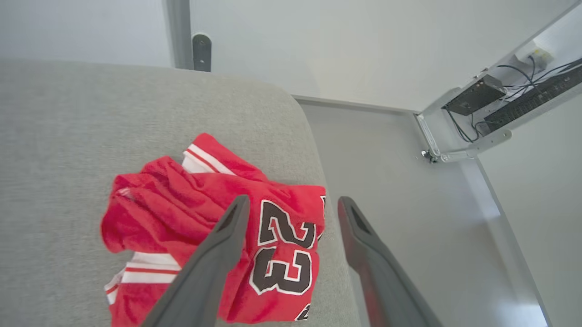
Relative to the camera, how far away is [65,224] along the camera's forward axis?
204 millimetres

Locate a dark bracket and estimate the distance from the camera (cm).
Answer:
[201, 50], 57.3 cm

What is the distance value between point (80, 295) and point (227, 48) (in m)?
0.59

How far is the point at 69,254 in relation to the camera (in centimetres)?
19.6

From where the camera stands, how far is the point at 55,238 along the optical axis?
0.645 ft

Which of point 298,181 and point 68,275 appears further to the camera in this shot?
point 298,181

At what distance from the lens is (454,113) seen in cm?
100.3

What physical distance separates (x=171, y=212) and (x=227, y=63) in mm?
564

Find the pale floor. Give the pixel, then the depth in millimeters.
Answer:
(396,190), 751 millimeters

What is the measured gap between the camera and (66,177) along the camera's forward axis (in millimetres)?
220

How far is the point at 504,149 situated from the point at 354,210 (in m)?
1.02

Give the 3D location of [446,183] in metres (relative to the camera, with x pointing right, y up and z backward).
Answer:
(0.591, -0.073, -0.835)

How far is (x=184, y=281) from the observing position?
6.3 cm

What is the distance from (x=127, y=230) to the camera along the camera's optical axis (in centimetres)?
18.5

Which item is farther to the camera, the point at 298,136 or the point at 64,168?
the point at 298,136

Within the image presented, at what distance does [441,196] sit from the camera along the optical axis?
795mm

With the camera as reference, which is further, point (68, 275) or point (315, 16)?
point (315, 16)

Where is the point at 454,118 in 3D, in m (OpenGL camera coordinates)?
(0.732, 0.203, -0.981)

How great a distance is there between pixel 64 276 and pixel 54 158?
0.12 meters
